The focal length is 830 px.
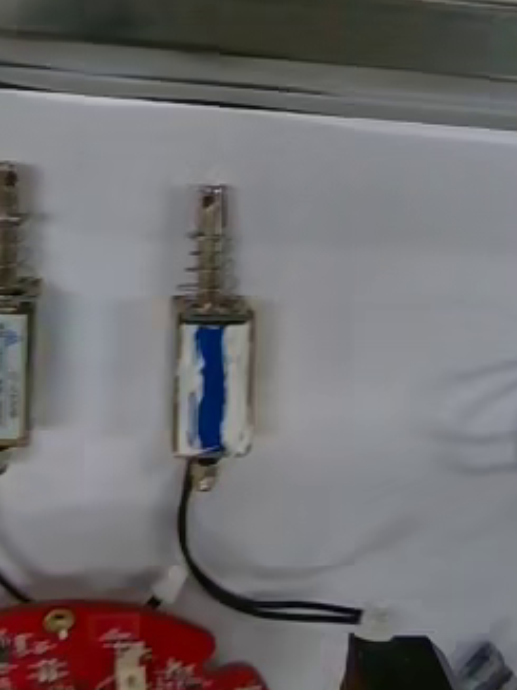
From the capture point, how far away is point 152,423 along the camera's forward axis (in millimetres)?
177

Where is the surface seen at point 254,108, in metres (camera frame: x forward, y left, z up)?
(0.159, 0.001, 0.046)

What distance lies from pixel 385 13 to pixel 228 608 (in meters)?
0.14

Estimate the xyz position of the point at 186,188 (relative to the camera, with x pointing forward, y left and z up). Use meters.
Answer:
(0.161, 0.014, 0.031)

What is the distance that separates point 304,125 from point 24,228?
0.192 feet

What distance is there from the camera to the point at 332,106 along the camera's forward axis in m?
0.16

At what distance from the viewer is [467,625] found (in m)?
0.22

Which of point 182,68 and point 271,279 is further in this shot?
point 271,279

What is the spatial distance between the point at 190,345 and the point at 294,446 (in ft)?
0.12

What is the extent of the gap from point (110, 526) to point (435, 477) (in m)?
0.07

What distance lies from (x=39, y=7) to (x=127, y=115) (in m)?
0.04

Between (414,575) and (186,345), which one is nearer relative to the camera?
(186,345)

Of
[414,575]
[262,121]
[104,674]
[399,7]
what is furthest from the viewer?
[414,575]

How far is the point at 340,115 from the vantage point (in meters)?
0.16

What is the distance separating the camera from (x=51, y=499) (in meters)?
0.18

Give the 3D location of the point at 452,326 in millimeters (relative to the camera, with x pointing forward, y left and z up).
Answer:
(186, -42, 5)

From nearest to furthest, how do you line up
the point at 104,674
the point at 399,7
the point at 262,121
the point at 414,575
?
1. the point at 399,7
2. the point at 262,121
3. the point at 104,674
4. the point at 414,575

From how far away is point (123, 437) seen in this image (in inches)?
6.97

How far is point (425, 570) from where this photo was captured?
20.7 centimetres

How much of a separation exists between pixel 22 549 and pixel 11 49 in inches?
4.23

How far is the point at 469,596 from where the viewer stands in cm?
21.3

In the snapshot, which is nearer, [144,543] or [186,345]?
[186,345]

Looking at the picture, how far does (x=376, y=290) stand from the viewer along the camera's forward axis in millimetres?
179
